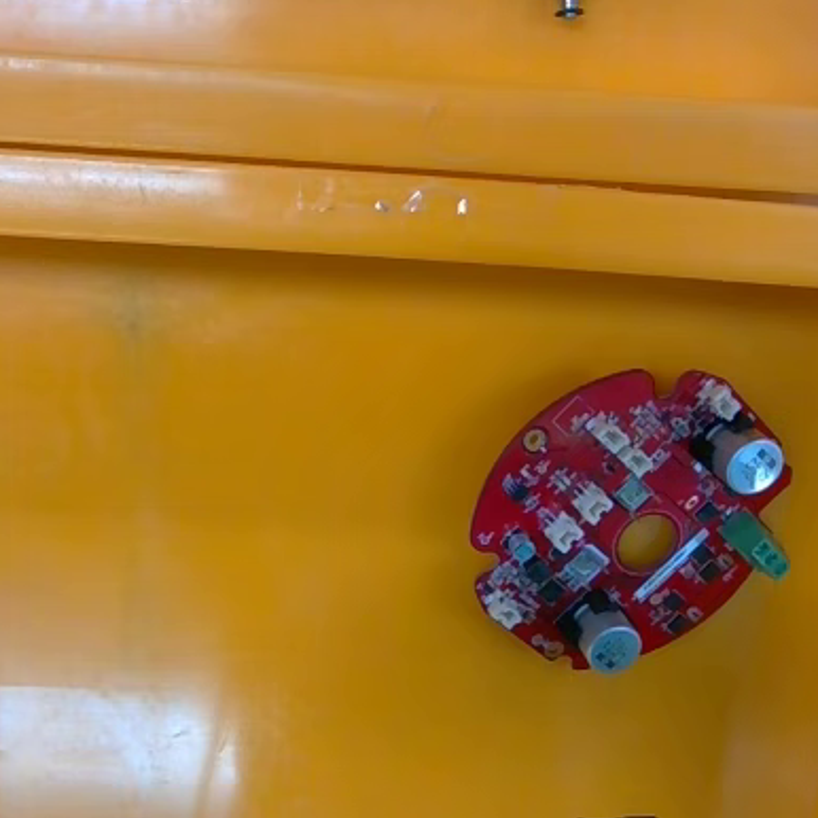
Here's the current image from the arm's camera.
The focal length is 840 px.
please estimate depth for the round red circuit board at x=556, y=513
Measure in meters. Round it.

Around 0.23 meters.

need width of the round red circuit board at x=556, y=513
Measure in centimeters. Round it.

Around 9 centimeters.

